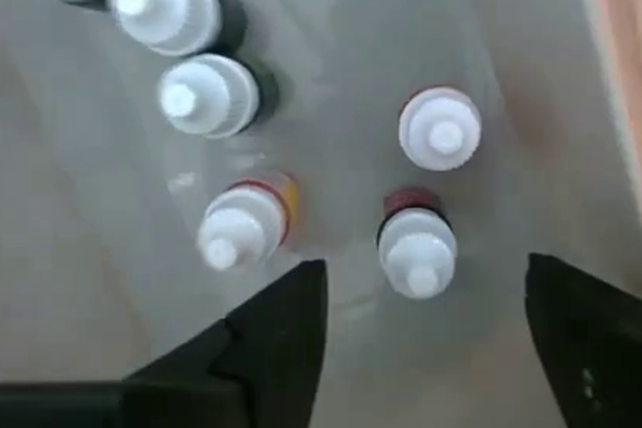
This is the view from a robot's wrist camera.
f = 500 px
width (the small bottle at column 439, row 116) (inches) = 0.7
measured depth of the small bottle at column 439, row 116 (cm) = 10.6
